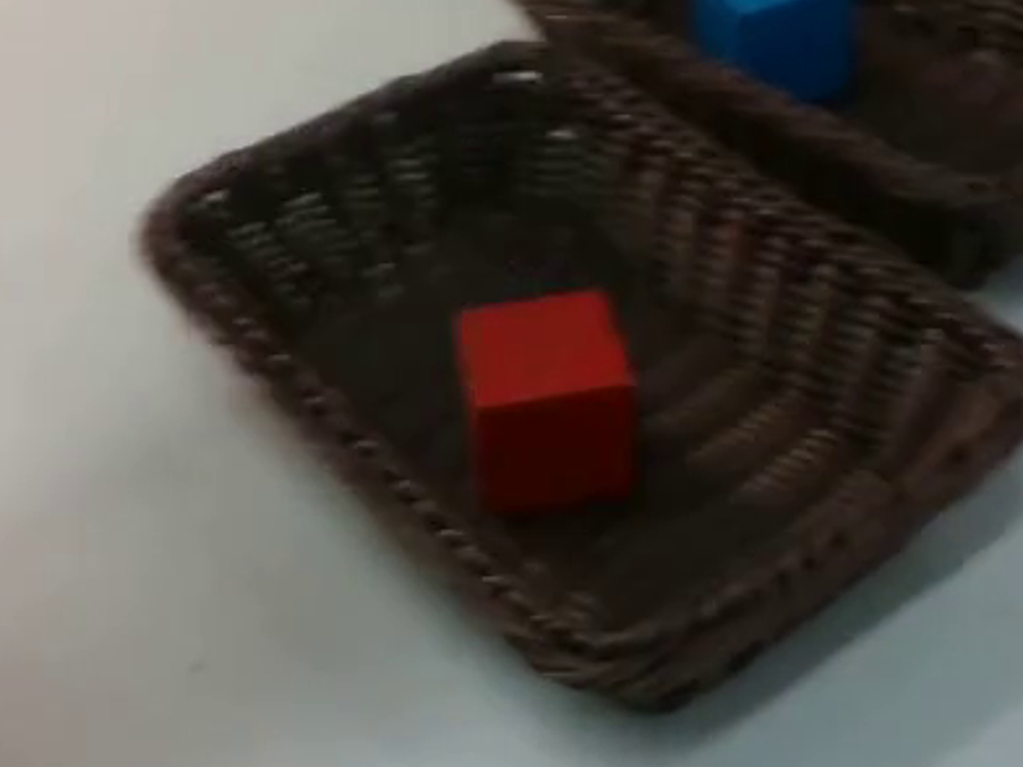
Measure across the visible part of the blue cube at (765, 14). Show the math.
True size: about 6.4 cm
Opposite edges: (692, 14), (852, 14)
Size in the image = 852 - 692 = 160 px
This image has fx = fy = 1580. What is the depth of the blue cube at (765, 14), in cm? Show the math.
Distance = focal length * true size / size in the image = 1580 * 6.4 / 160 = 63.2 cm
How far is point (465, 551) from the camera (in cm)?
46.2
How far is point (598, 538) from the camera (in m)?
0.522
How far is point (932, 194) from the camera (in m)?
0.547
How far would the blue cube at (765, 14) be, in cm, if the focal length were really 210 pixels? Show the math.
Distance = focal length * true size / size in the image = 210 * 6.4 / 160 = 8.4 cm
